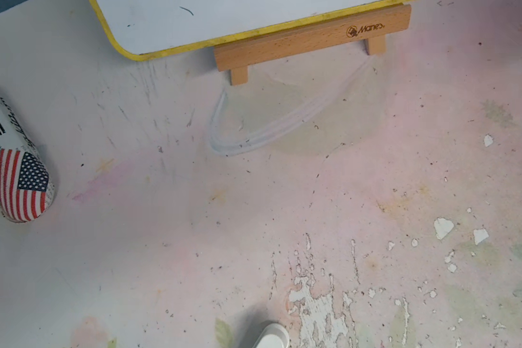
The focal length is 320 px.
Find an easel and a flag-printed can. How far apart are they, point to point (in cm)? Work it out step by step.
Easel: at (368, 26), depth ≈ 30.7 cm
Flag-printed can: at (1, 152), depth ≈ 33.7 cm
Difference across the image ≈ 39.0 cm
Depth difference = 33.7 - 30.7 = 3.0 cm
Straight-line distance = √(difference across the image² + depth difference²) = √(39.0² + 3.0²) = 39.1 cm
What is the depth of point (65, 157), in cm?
36.8
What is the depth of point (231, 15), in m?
0.303
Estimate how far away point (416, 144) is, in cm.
33.6
